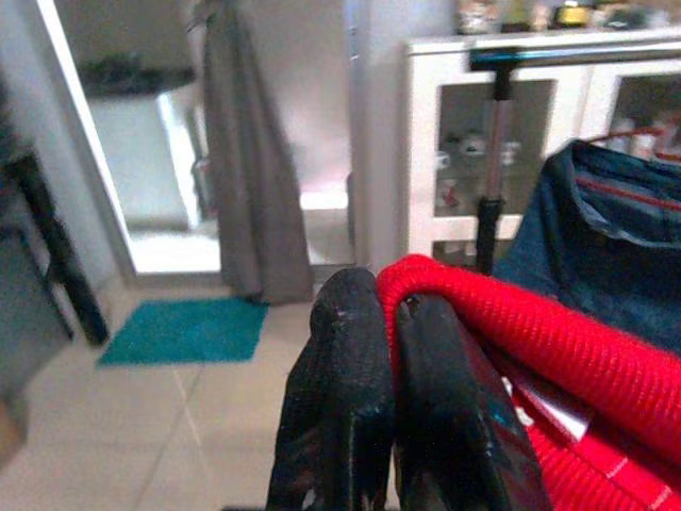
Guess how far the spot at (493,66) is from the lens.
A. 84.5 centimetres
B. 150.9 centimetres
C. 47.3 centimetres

C. 47.3 centimetres

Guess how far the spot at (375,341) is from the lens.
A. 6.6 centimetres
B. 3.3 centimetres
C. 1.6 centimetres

A. 6.6 centimetres

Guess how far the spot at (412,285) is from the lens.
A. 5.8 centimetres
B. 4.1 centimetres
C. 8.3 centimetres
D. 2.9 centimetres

C. 8.3 centimetres

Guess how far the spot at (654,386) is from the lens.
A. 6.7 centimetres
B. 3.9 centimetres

A. 6.7 centimetres

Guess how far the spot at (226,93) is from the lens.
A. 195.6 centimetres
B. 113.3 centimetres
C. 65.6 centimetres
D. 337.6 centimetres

B. 113.3 centimetres

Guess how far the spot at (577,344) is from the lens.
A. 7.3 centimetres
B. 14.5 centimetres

A. 7.3 centimetres

